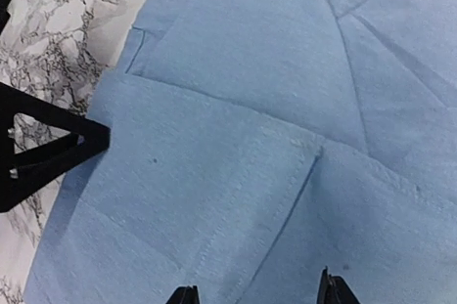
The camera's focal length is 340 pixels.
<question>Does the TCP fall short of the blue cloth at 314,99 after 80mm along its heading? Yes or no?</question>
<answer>Yes</answer>
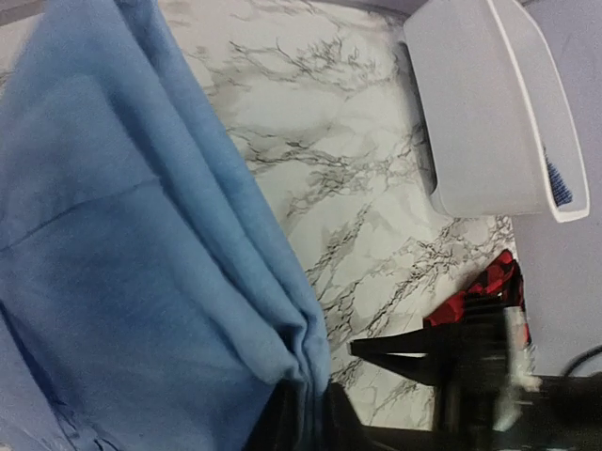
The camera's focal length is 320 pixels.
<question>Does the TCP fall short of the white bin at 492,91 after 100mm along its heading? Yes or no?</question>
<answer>Yes</answer>
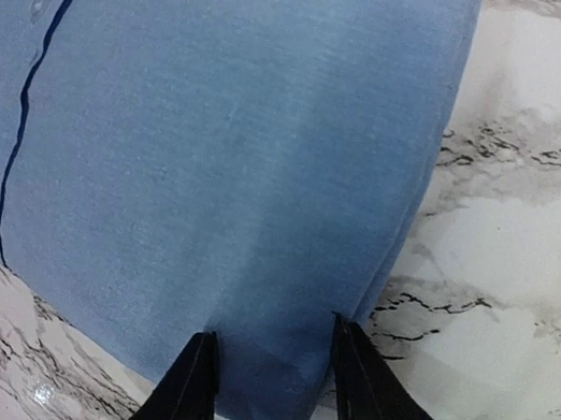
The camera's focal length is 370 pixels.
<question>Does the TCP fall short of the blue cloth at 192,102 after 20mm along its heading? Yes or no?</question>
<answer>Yes</answer>
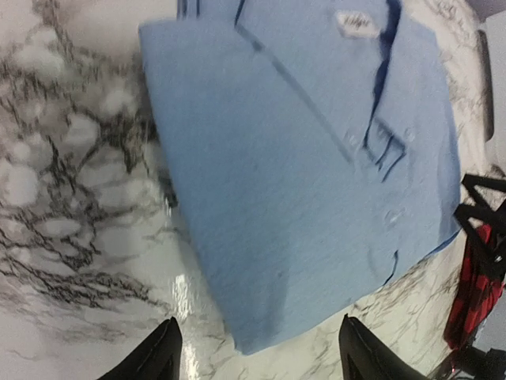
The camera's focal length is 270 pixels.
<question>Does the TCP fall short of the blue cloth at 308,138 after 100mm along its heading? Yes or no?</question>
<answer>No</answer>
